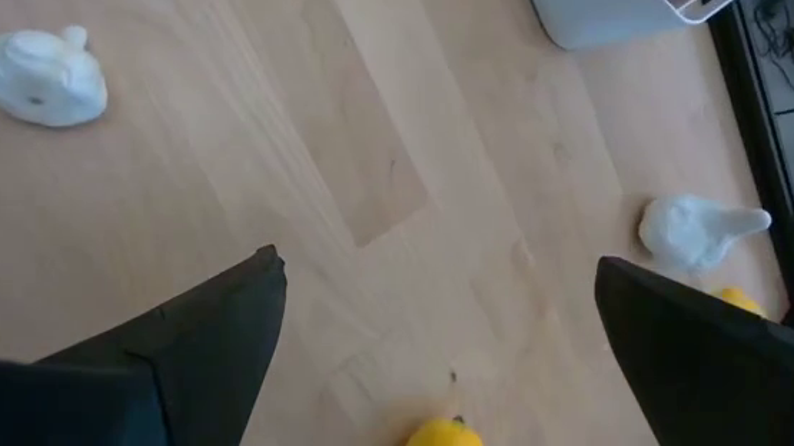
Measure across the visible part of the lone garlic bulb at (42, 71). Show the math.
Real size ≈ 3.4 cm
Edge pixels: (39, 30), (48, 127)
Size in the image = √((48 − 39)² + (127 − 30)²) = 97 px
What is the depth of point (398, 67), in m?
0.244
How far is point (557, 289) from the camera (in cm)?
29.6
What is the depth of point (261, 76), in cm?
21.1
